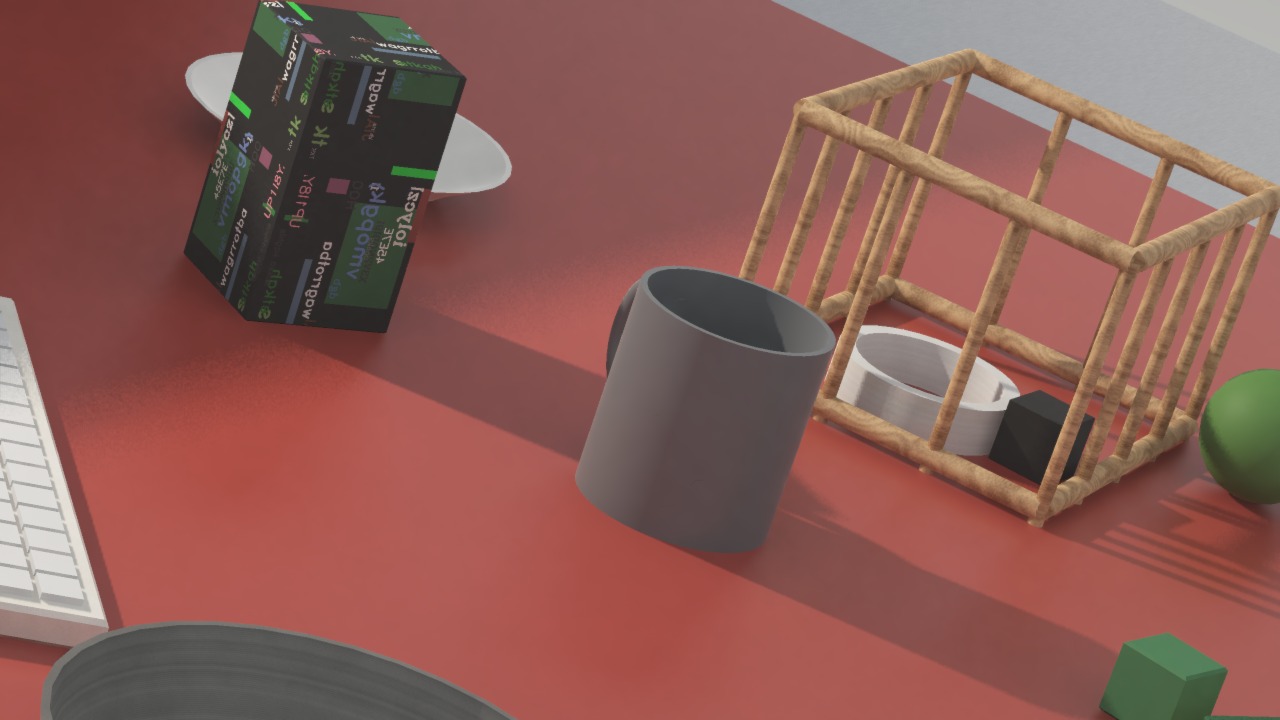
Find the depth of the mug at (702, 407). Use feet. -> Looks like 6.1 feet.
Which is farther from the spot the photo was taken from, the block at (1162, 681) or the spot at (658, 261)? -> It would be the spot at (658, 261).
What's the depth of the spot at (251, 172) in this frame, in feet? -> Estimated at 6.5 feet.
In the actual world, the box at (323, 166) is how far from the block at (1162, 681), in feet? -> approx 1.4 feet
Give me the direct distance from the spot at (251, 172) to the spot at (1114, 328). Use feet. -> approx 1.3 feet
